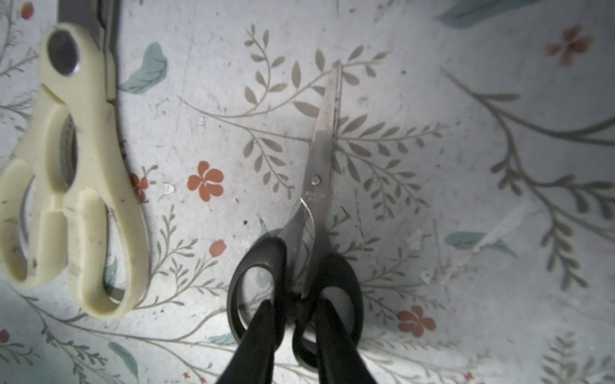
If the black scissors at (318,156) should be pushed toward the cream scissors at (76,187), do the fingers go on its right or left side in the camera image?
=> Right.
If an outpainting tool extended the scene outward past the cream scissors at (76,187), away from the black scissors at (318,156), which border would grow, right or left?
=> Left.
